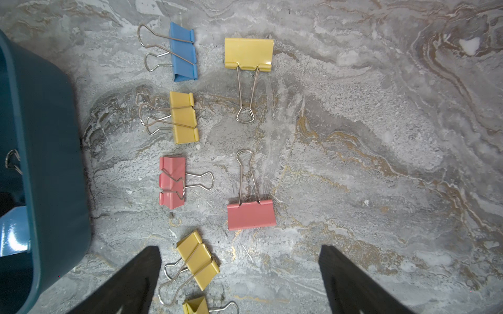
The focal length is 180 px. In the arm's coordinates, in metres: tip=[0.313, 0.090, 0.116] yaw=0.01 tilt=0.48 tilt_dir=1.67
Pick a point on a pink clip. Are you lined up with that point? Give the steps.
Pink clip: pixel (250, 215)
Going straight down, the gripper lands at: (246, 205)
Gap right in the image ≈ 0.005 m
Gap up in the image ≈ -0.009 m
Image right, in the arm's axes = (cos(yaw), sin(yaw)) = (cos(0.01), sin(0.01)) = (1.000, 0.010)
Image up, in the arm's axes = (-sin(yaw), cos(yaw)) = (-0.010, 1.000)
Move = gap right * image right + gap up * image up = 0.005 * (1.000, 0.010) + (-0.009) * (-0.010, 1.000) = (0.005, -0.009) m
Target = tip + move = (0.313, 0.090) + (0.005, -0.009) = (0.318, 0.081) m
Distance to move = sqrt(0.005^2 + (-0.009)^2) = 0.010 m
Lined up (within 0.02 m)? 0.010 < 0.02, so yes
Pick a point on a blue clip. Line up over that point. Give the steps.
Blue clip: pixel (184, 70)
Going straight down, the gripper lands at: (246, 205)
Gap right in the image ≈ -0.068 m
Gap up in the image ≈ 0.137 m
Image right, in the arm's axes = (cos(yaw), sin(yaw)) = (cos(0.01), sin(0.01)) = (1.000, 0.010)
Image up, in the arm's axes = (-sin(yaw), cos(yaw)) = (-0.010, 1.000)
Move = gap right * image right + gap up * image up = -0.068 * (1.000, 0.010) + 0.137 * (-0.010, 1.000) = (-0.069, 0.136) m
Target = tip + move = (0.313, 0.090) + (-0.069, 0.136) = (0.244, 0.226) m
Distance to move = sqrt((-0.069)^2 + 0.136^2) = 0.153 m
Lined up before the move (within 0.02 m)? 0.153 >= 0.02, so no
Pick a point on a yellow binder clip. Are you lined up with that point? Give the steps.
Yellow binder clip: pixel (184, 122)
Going straight down, the gripper lands at: (246, 205)
Gap right in the image ≈ -0.067 m
Gap up in the image ≈ 0.084 m
Image right, in the arm's axes = (cos(yaw), sin(yaw)) = (cos(0.01), sin(0.01)) = (1.000, 0.010)
Image up, in the arm's axes = (-sin(yaw), cos(yaw)) = (-0.010, 1.000)
Move = gap right * image right + gap up * image up = -0.067 * (1.000, 0.010) + 0.084 * (-0.010, 1.000) = (-0.068, 0.083) m
Target = tip + move = (0.313, 0.090) + (-0.068, 0.083) = (0.245, 0.173) m
Distance to move = sqrt((-0.068)^2 + 0.083^2) = 0.107 m
Lined up (within 0.02 m)? 0.107 >= 0.02, so no
